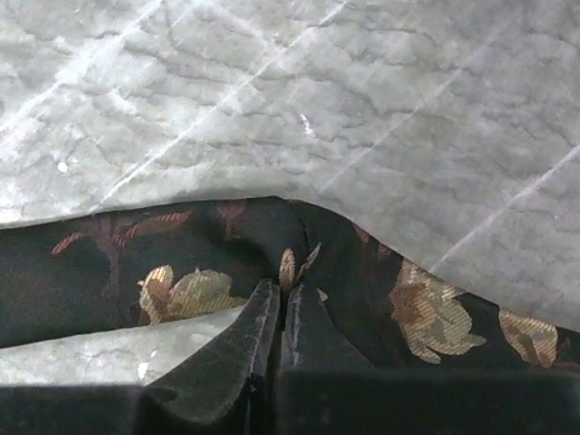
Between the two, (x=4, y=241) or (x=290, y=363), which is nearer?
(x=290, y=363)

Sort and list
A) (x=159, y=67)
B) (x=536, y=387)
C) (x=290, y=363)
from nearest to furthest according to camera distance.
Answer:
(x=536, y=387) → (x=290, y=363) → (x=159, y=67)

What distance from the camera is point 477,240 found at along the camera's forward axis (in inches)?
6.25

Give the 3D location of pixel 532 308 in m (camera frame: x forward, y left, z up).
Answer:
(0.164, -0.074, -0.028)

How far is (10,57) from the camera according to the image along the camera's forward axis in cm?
13.7

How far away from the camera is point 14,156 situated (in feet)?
0.461

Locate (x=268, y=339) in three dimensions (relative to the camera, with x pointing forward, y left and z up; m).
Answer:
(0.100, 0.004, -0.022)

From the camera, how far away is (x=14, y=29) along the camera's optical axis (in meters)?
0.136

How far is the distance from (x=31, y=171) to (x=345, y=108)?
8.3 cm

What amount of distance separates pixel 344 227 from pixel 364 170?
0.055 feet

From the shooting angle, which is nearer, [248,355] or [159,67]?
[248,355]

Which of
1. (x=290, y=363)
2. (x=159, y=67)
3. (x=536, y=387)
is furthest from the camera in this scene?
(x=159, y=67)

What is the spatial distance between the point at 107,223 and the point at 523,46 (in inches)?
4.84

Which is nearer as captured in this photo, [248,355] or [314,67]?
[248,355]

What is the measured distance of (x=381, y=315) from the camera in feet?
0.504

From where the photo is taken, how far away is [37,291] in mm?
142

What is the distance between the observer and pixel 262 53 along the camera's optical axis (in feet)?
0.471

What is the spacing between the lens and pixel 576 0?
151 mm

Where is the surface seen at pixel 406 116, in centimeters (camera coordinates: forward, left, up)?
(15.0, -3.2, 2.8)

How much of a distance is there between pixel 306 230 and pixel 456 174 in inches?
1.81

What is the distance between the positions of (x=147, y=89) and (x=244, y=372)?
86mm

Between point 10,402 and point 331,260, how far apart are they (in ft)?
0.385

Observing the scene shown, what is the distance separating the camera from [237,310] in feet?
0.503
